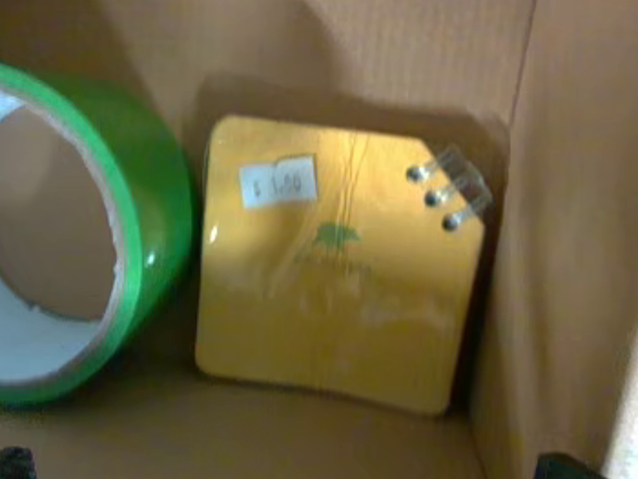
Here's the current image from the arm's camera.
Operator: Would the gripper's fingertips stop short of the yellow spiral notepad seen at (341, 224) on a forward move of 4 cm? Answer yes or no.
Robot: Yes.
Operator: To bring the green tape roll seen at (2, 352) to the yellow spiral notepad seen at (341, 224), should the robot move it toward the left or the right side of the image?
Robot: Right.
Operator: Is a 4 cm forward movement of the gripper going to undershoot the green tape roll seen at (2, 352) with the fingertips? Answer yes or no.
Robot: Yes.
Operator: Down or up: in the picture, where is the yellow spiral notepad seen at (341, 224) compared with the green tape roll seen at (2, 352)?
Robot: Up.
